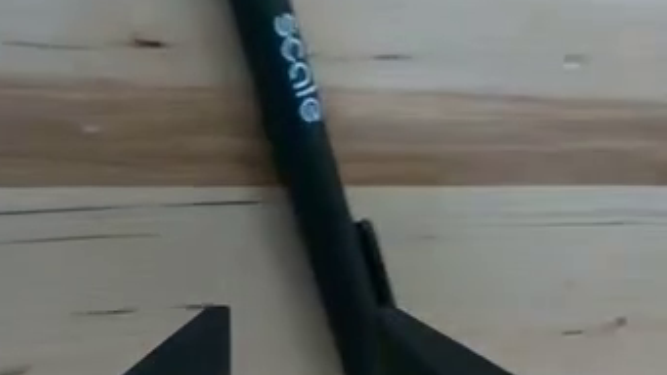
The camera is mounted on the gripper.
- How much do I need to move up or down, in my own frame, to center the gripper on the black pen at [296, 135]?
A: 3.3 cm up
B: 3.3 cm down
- A
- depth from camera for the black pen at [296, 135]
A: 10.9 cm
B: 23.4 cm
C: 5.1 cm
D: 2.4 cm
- A
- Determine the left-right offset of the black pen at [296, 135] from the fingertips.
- 0.3 cm to the left
